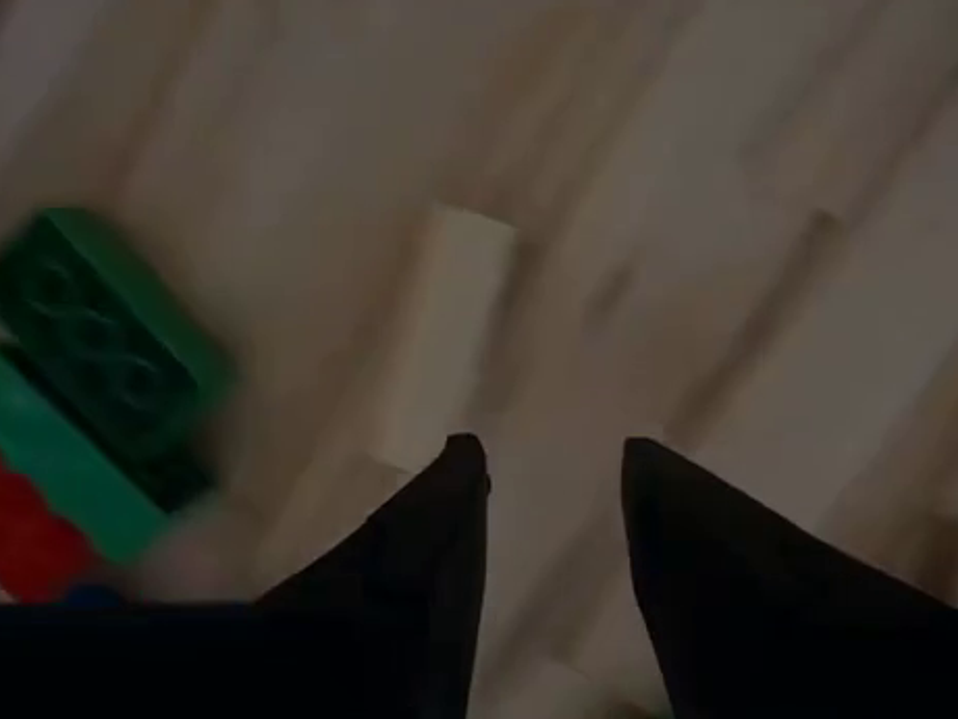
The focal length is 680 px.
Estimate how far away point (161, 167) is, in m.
0.192
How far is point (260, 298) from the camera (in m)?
0.197
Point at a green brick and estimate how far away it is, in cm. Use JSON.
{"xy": [138, 370], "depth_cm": 17.9}
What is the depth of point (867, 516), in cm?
20.0
